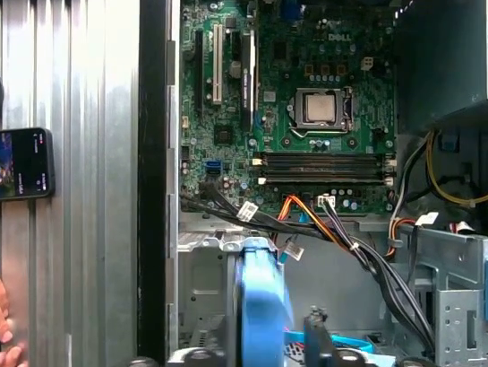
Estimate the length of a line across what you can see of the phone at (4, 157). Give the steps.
True size ≈ 7.8 cm
Edges: (3, 130), (8, 199)
Apparent size = √((8 - 3)² + (199 - 130)²) = 69 px
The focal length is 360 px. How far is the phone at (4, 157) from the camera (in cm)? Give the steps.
Distance from the camera = focal length · true size / apparent size = 360 · 7.8 / 69 = 40.7 cm
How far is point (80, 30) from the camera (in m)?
0.415
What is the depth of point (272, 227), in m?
0.340
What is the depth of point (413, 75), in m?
0.380
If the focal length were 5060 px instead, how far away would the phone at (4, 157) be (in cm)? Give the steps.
Distance from the camera = focal length · true size / apparent size = 5060 · 7.8 / 69 = 572.0 cm
